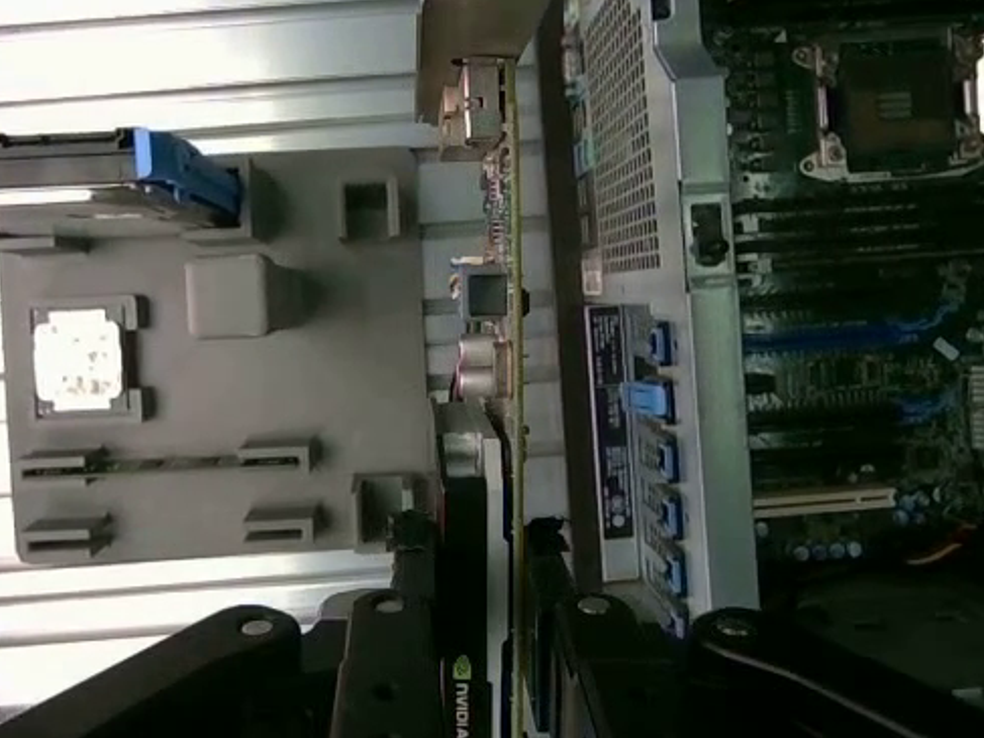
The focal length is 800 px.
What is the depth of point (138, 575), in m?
0.42
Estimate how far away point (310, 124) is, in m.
0.42
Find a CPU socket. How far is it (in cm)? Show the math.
Location: (894, 89)
Endpoints: (817, 111), (974, 100)
Apparent size = √((974 - 817)² + (111 - 100)²) = 157 px
True size ≈ 8.1 cm
Depth = focal length · true size / apparent size = 800 · 8.1 / 157 = 41.3 cm
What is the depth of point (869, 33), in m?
0.40
